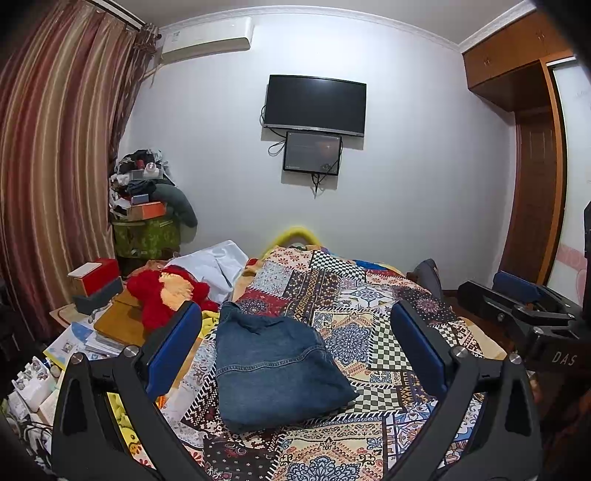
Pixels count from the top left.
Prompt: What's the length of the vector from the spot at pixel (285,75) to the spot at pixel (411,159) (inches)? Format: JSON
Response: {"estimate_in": 46.1}

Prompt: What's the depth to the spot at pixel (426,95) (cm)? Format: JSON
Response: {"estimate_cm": 139.8}

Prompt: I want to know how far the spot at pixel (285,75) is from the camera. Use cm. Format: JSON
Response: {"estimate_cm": 138.9}

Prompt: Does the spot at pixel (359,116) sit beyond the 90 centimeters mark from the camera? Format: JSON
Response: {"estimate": true}

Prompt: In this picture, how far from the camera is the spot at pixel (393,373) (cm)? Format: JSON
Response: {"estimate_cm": 40.9}

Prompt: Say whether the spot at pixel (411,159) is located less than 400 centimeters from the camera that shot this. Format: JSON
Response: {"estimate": true}

